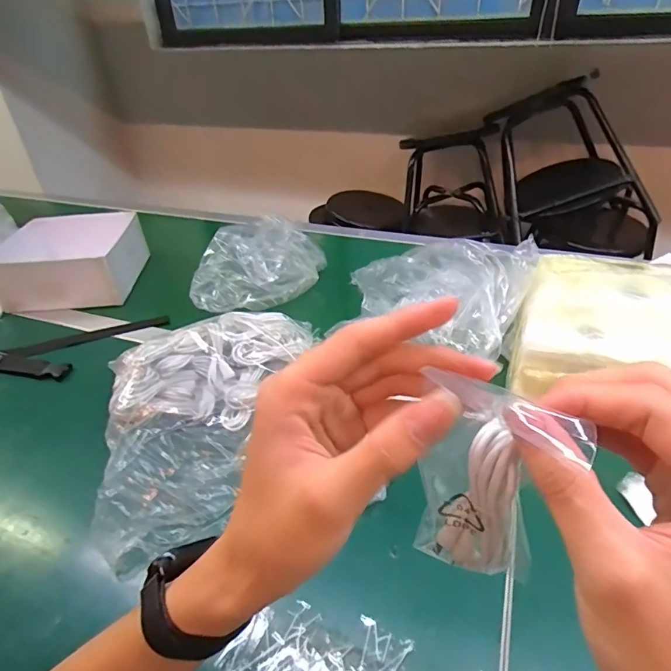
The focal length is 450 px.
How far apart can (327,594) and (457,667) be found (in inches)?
4.48

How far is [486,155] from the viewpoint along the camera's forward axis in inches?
56.49

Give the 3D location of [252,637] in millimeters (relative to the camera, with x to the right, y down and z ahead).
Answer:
(-66, 241, 361)

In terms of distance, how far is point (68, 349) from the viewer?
2.319 feet

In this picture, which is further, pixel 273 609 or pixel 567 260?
pixel 567 260

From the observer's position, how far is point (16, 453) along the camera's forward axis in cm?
55.7

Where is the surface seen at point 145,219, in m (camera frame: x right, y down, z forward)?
(-0.481, -0.294, 1.147)

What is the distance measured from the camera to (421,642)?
1.185 feet

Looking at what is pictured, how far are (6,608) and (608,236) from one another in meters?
1.75

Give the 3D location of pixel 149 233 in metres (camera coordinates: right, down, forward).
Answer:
(-0.480, -0.263, 1.168)

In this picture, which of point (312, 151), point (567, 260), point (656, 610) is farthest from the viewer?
point (312, 151)

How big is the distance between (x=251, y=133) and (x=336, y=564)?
5.575 feet

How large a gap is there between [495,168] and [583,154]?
0.911ft

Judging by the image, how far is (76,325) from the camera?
2.472ft

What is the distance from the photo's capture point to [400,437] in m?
0.16

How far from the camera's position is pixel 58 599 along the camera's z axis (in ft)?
1.37

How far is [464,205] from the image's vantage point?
4.997ft

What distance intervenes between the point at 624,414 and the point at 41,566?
0.51 m

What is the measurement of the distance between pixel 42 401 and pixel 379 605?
514 millimetres

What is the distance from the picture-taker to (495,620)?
0.37 meters

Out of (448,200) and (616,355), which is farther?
(448,200)

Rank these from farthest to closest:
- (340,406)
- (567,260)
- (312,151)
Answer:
(312,151) > (567,260) > (340,406)
